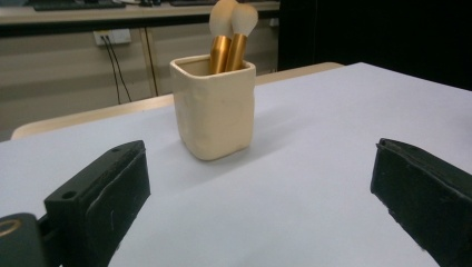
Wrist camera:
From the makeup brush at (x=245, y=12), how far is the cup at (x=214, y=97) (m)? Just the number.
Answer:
0.100
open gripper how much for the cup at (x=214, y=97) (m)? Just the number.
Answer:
0.094
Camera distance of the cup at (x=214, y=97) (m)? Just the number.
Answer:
0.250
